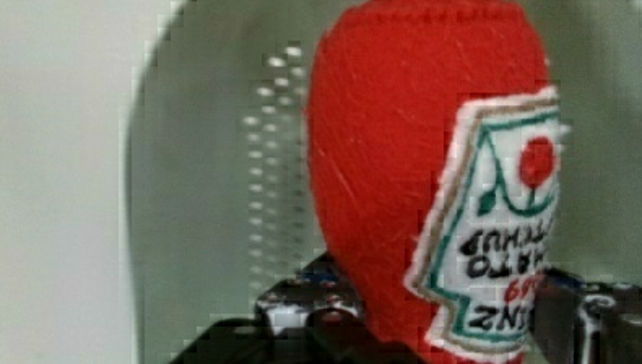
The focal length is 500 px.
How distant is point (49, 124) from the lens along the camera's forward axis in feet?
0.65

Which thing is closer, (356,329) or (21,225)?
(356,329)

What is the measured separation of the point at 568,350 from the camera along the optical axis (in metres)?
0.12

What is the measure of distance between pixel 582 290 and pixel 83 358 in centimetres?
17.6

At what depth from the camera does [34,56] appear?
0.654 ft

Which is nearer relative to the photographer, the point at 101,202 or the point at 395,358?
the point at 395,358

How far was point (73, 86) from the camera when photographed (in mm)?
201

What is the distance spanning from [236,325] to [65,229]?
0.12 metres

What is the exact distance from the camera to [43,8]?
0.659 ft

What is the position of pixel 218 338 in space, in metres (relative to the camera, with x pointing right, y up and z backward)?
(-0.021, -0.032, -0.103)

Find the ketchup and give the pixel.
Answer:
[415, 176]

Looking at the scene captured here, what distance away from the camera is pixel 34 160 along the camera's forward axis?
0.20 metres

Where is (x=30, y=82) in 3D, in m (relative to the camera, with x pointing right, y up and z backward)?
(-0.114, 0.039, -0.199)

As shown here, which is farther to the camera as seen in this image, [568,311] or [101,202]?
[101,202]

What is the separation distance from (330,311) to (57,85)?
0.15 meters

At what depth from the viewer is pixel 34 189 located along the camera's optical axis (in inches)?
7.75

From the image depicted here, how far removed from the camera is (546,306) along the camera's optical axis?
0.443 ft
